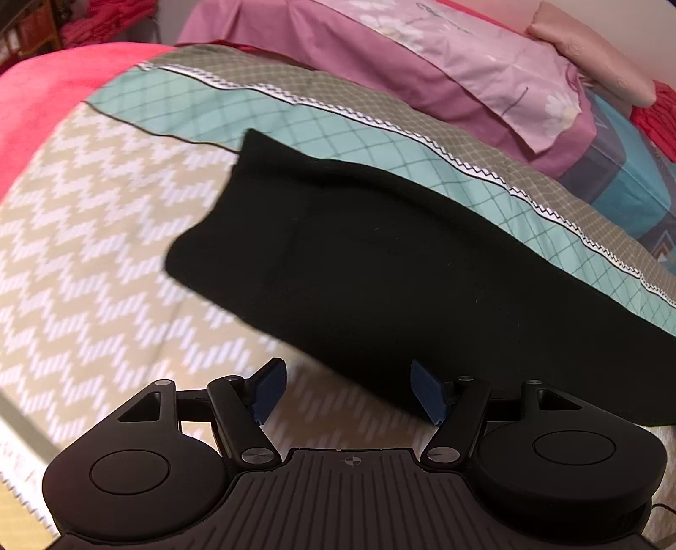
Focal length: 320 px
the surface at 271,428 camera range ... 0.184 m
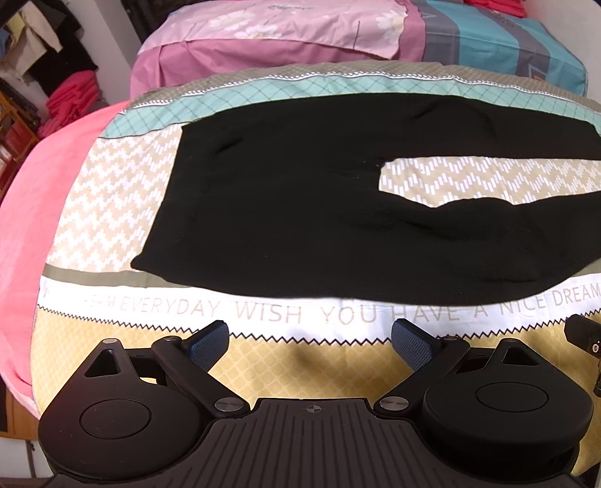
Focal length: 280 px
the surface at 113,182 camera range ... 0.391 m
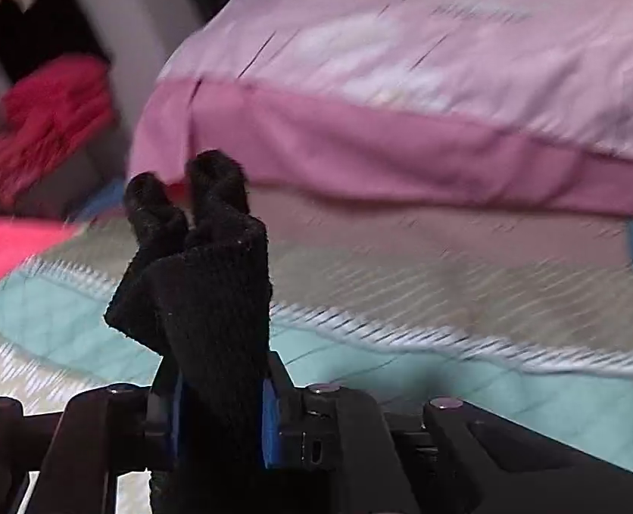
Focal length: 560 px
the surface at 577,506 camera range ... 0.061 m
